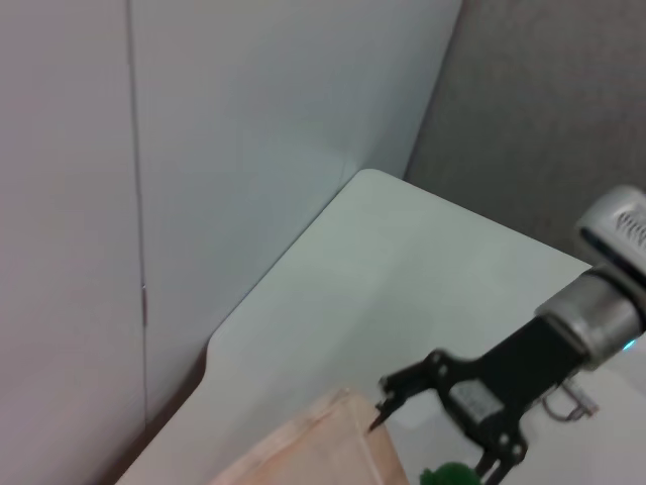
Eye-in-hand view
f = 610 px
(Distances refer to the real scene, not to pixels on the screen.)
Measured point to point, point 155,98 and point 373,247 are 41.3 centimeters apart.
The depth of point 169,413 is 58.4 centimeters.
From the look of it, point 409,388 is 42.0 centimeters from the camera.
